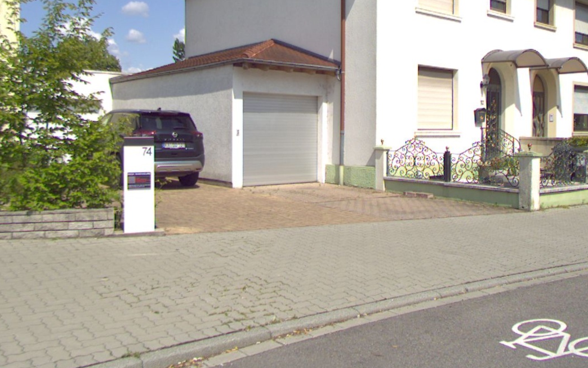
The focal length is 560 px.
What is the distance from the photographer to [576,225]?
8595 mm

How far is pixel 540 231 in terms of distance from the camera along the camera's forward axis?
8.11 m

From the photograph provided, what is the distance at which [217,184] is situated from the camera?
13.1m

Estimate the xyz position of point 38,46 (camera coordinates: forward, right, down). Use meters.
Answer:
(6.68, -3.07, -1.59)

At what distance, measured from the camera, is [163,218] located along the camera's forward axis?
8302mm

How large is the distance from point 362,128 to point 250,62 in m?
3.01

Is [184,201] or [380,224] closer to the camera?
[380,224]

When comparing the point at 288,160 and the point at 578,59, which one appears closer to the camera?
the point at 288,160

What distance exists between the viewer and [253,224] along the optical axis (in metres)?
8.11

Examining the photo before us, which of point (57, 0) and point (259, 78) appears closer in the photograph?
point (57, 0)

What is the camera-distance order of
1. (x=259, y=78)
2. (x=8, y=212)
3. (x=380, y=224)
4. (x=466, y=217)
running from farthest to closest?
(x=259, y=78), (x=466, y=217), (x=380, y=224), (x=8, y=212)

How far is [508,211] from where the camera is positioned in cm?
973

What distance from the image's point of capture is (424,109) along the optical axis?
1402 cm

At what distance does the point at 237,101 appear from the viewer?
1243 centimetres

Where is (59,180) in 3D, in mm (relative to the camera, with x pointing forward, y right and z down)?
(6753, -2790, -43)

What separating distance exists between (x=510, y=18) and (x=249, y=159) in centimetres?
896

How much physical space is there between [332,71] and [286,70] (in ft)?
4.22

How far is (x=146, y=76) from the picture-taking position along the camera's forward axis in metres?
15.9

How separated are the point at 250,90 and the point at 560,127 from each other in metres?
11.1

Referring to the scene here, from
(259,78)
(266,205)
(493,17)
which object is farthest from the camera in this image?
(493,17)

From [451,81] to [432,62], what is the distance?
1107 millimetres

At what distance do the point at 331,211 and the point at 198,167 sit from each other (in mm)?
4026

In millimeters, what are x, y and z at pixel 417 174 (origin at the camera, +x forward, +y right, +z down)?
(12746, 2811, -218)
